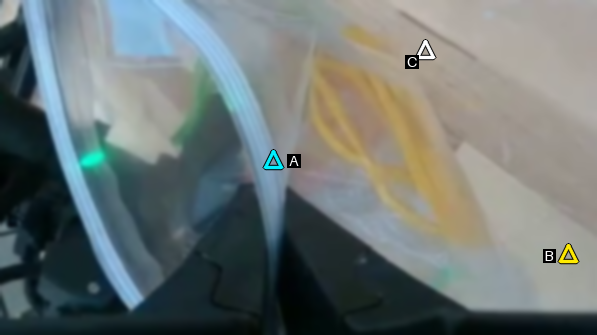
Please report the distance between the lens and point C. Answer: I'd say 0.294 meters.
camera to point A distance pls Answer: Estimated at 0.093 meters.
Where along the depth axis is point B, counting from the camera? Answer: Somewhere near 0.255 meters.
